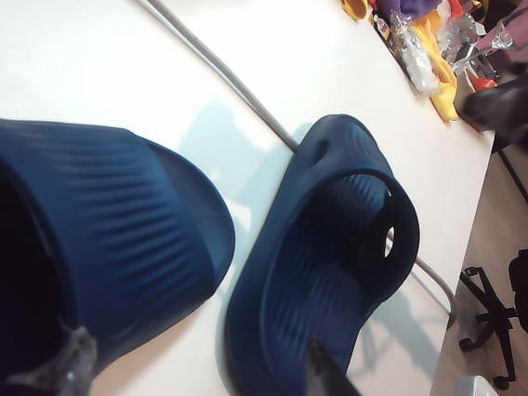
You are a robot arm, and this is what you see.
how far from the slipper @ (318, 271) are the gripper tips right now
No need to be exact. Reply in plain English. Close to 0.22 metres.
